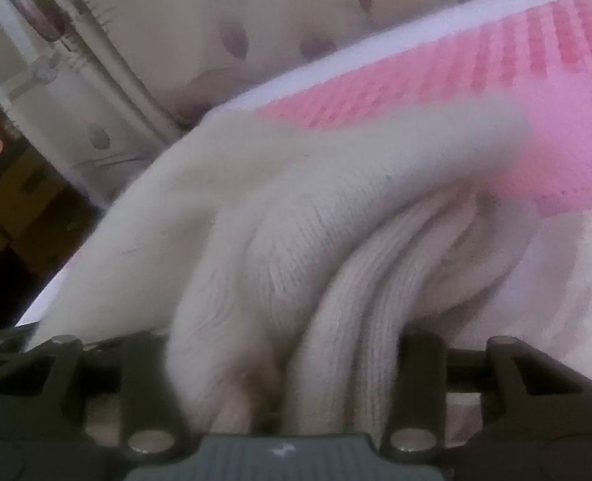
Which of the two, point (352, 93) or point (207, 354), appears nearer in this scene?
point (207, 354)

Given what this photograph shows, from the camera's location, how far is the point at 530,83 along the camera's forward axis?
0.250 metres

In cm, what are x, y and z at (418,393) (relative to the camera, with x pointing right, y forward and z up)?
(2.1, 7.2, -2.7)

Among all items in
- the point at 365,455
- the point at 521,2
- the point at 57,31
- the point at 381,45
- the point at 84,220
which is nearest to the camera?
the point at 365,455

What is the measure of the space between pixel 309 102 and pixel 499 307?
1.322ft

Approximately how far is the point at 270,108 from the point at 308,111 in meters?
0.114

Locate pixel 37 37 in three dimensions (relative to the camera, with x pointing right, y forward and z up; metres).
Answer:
(-0.625, 0.862, 0.477)

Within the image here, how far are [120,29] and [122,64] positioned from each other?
0.243 feet

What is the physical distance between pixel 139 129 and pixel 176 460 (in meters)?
0.853

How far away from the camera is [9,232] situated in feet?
3.076

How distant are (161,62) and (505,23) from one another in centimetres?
57.7

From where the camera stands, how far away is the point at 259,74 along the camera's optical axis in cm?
70.7

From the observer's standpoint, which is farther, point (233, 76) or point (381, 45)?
point (233, 76)

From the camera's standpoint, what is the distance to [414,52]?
431 millimetres

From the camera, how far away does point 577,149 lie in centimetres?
18.5

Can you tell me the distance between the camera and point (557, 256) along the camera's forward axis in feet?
0.503

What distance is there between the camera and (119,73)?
727mm

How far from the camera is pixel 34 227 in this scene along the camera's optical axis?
0.994 metres

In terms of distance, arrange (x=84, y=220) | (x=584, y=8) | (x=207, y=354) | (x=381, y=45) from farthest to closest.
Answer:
(x=84, y=220) > (x=381, y=45) > (x=584, y=8) > (x=207, y=354)

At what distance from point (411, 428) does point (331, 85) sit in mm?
491

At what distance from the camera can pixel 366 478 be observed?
5.3cm

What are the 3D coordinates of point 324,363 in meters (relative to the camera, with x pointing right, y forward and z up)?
(0.006, 0.091, -0.026)
